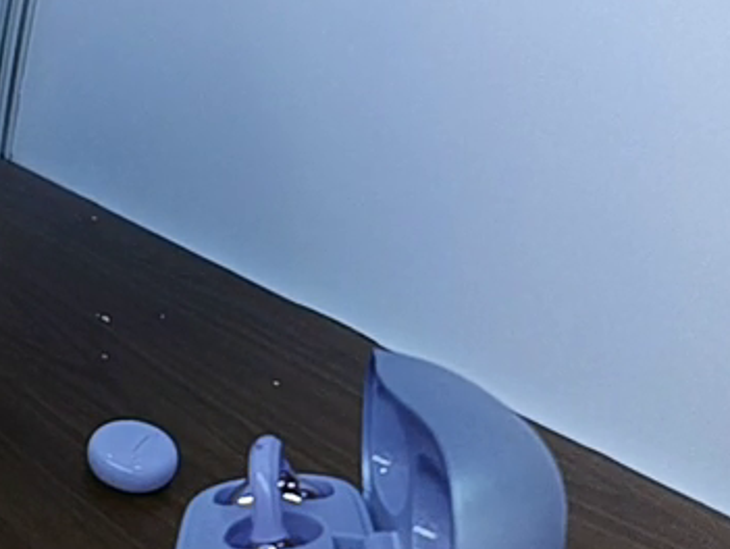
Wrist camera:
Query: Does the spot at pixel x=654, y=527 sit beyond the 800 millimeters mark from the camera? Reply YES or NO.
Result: NO
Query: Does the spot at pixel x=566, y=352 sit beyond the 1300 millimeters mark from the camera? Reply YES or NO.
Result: NO
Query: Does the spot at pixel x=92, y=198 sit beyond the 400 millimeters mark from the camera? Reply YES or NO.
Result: YES
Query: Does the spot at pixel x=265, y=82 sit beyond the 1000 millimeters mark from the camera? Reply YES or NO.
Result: NO
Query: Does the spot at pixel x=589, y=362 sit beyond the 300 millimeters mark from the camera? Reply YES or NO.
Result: YES
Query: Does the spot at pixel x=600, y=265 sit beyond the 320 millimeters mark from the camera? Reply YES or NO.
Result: YES
